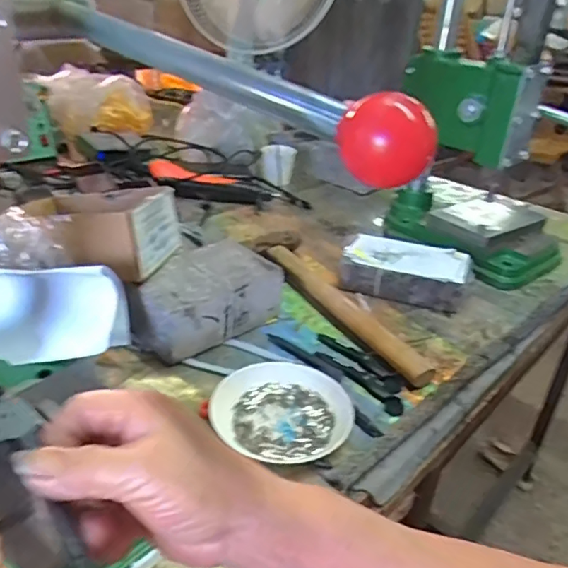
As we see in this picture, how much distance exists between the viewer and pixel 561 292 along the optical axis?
685 millimetres

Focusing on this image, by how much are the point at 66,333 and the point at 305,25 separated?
1300 mm

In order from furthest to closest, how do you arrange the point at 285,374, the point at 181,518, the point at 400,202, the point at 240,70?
the point at 240,70 > the point at 400,202 > the point at 285,374 > the point at 181,518

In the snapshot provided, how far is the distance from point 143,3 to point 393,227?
1038 mm

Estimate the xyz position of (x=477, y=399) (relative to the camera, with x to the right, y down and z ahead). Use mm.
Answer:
(186, 111, 525)

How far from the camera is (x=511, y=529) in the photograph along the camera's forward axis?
98.7 centimetres

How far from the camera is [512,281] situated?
0.703 meters

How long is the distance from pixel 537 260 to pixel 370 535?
568 mm

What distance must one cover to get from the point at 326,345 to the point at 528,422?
87.9cm

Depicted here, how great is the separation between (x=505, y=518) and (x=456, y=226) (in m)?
0.594

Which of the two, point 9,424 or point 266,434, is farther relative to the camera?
point 266,434

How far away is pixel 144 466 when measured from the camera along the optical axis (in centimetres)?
23.4

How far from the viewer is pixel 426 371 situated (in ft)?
1.694

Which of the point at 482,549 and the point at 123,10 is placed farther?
the point at 123,10

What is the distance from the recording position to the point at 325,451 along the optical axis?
0.442 m

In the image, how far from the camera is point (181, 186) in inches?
34.85

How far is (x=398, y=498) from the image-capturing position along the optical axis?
1.445 feet

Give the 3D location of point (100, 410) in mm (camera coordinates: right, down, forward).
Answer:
(-88, 61, 263)

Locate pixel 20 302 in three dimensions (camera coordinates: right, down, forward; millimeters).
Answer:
(-241, 17, 503)

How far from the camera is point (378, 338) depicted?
0.564 meters

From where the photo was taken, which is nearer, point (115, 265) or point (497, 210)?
point (115, 265)

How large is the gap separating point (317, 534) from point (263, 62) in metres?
1.961

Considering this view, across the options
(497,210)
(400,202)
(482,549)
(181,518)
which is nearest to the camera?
(181,518)
